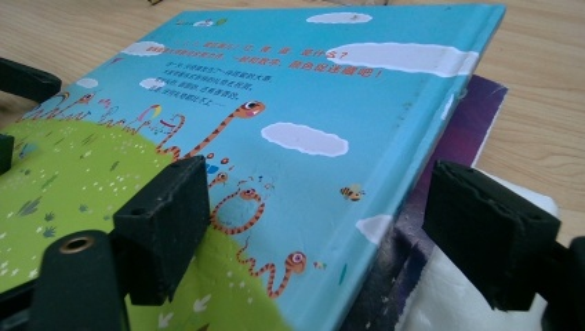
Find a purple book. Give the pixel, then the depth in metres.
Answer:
(461, 138), 0.136 metres

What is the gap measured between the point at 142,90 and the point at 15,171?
81 mm

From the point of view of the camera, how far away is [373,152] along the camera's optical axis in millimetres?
103

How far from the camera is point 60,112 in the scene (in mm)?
204

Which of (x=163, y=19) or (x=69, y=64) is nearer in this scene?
(x=69, y=64)

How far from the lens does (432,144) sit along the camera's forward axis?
8.8cm

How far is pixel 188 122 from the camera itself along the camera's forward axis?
14.9 centimetres

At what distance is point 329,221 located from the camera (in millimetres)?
77

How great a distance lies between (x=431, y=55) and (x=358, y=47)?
0.037 metres

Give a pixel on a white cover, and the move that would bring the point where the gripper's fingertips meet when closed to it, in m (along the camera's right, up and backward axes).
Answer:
[449, 304], offset (0.046, -0.042, 0.009)

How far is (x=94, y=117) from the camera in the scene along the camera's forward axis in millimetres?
182

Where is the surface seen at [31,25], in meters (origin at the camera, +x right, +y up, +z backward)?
(-0.280, 0.150, -0.320)

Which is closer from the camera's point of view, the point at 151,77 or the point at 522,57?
the point at 151,77

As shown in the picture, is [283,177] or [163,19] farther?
[163,19]

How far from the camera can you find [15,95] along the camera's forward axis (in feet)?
0.823

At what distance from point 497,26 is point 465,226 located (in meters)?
0.112

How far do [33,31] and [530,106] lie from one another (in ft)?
1.504

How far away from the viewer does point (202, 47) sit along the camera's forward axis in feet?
0.690

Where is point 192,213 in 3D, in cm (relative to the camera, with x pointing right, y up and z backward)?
(-2.6, -1.2, -7.8)
